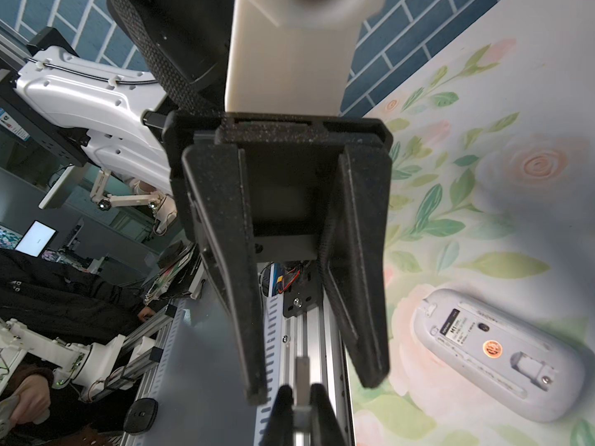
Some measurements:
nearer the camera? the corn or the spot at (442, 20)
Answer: Not in this picture.
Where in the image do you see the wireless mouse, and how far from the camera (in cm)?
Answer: (496, 356), 20.5 cm
